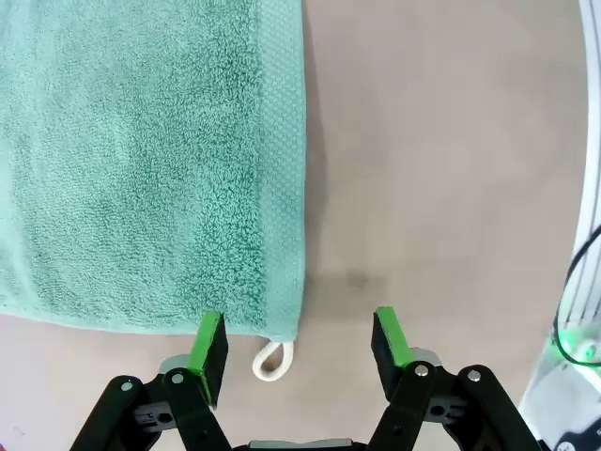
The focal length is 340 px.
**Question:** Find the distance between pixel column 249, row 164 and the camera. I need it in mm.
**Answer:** 143

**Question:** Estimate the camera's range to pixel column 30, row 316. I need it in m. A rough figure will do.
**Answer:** 0.18

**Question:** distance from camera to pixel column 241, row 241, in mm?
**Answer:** 153

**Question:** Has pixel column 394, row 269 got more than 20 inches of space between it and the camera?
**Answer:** No.

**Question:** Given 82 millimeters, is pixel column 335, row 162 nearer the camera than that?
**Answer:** No.

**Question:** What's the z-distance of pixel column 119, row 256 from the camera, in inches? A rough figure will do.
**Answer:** 6

